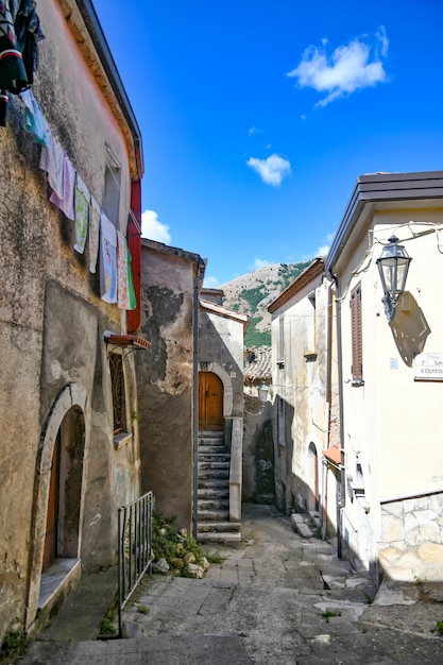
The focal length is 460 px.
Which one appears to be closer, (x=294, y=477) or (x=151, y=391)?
(x=151, y=391)

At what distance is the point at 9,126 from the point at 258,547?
32.0ft

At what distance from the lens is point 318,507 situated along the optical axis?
12.9 meters

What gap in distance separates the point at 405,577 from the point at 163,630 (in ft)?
10.8

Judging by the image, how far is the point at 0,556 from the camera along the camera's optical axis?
3.64m

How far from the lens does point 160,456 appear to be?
9414 mm

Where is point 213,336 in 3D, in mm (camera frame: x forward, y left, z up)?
(15188, 283, -124)

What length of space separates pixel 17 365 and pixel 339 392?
7392 millimetres

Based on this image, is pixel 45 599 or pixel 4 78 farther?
pixel 45 599

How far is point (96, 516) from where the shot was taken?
6242mm

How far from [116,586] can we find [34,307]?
138 inches

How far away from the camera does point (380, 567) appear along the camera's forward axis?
6.16 m

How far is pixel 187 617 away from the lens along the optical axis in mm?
5344

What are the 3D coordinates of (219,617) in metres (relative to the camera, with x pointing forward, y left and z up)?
(5.52, 0.03, -3.45)

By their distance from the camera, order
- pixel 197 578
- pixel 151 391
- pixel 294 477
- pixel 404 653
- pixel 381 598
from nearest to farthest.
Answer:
pixel 404 653
pixel 381 598
pixel 197 578
pixel 151 391
pixel 294 477

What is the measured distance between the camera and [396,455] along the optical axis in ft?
20.7

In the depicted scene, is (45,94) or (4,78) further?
(45,94)

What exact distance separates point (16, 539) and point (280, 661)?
255 cm

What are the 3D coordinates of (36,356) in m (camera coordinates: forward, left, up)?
(4.32, 1.75, -0.23)

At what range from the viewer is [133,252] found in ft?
29.6

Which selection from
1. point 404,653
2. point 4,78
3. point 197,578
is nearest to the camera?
point 4,78

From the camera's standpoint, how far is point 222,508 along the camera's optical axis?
11.3 metres

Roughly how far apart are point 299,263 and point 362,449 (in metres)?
65.3
